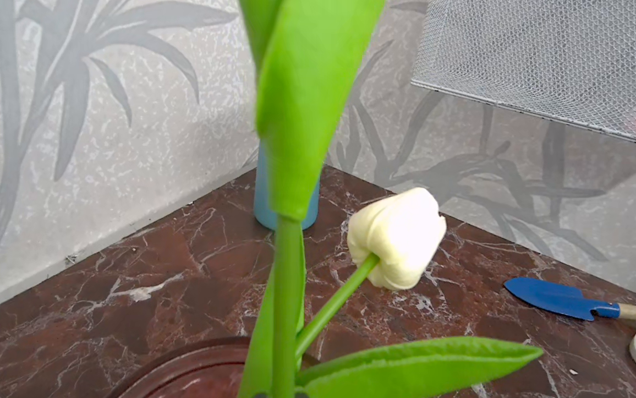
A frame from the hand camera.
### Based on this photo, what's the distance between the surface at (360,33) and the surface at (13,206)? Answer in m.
Approximately 0.493 meters.

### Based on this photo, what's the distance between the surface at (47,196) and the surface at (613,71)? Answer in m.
Approximately 0.724 meters.

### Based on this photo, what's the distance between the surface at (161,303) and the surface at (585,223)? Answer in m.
Approximately 0.621 meters.

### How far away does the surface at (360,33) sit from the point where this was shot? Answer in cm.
Approximately 6.4 centimeters.

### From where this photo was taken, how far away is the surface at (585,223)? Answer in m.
Approximately 0.606 meters.

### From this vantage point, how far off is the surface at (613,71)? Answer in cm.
Approximately 50.7 centimeters.

